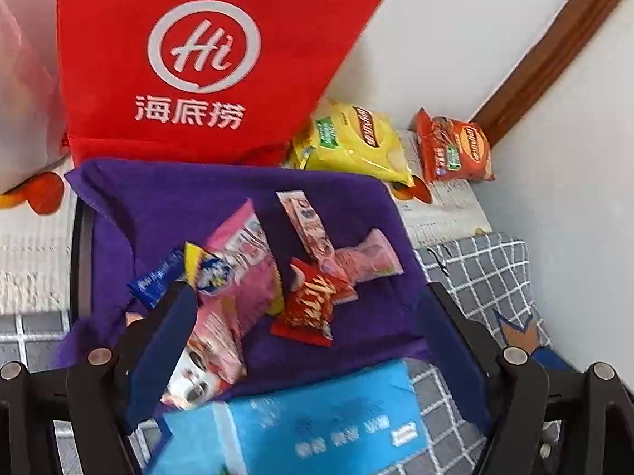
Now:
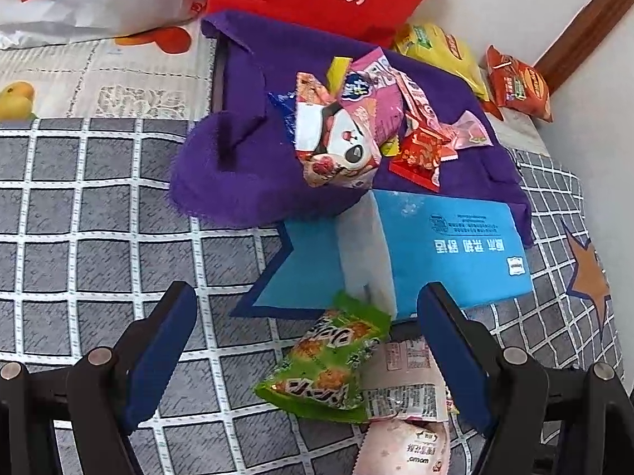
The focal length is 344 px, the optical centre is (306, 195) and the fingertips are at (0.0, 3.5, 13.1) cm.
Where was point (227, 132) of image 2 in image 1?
[92, 336]
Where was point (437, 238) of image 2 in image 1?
[300, 442]
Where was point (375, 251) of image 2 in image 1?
[237, 461]
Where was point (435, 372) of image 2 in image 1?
out of view
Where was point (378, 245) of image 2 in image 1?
[238, 459]
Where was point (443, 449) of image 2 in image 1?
out of view
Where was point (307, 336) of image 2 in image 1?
out of view
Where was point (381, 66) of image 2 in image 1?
[249, 233]
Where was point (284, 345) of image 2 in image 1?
out of view
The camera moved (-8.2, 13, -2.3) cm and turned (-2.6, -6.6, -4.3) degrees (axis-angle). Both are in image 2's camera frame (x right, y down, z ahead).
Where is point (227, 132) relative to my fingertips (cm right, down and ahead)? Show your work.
Match in image 1: (92, 336)
Lens distortion: too large to triangulate
Depth ≈ 24.7 cm
Right of the camera ≈ -5.9 cm
Down from the camera ≈ -4.7 cm
From the fingertips = (right, down, depth) − fingertips = (-5.9, -4.7, 24.7) − (0.0, 3.5, 13.1) = (-5.9, -8.2, 11.6) cm
Would closing now pinch that exact spot? no
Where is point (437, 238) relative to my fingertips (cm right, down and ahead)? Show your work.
Match in image 1: (300, 442)
Lens distortion: too large to triangulate
Depth ≈ 21.9 cm
Right of the camera ≈ 8.8 cm
Down from the camera ≈ 2.9 cm
From the fingertips = (right, down, depth) − fingertips = (8.8, 2.9, 21.9) − (0.0, 3.5, 13.1) = (8.8, -0.6, 8.8) cm
Would closing now pinch that exact spot? no
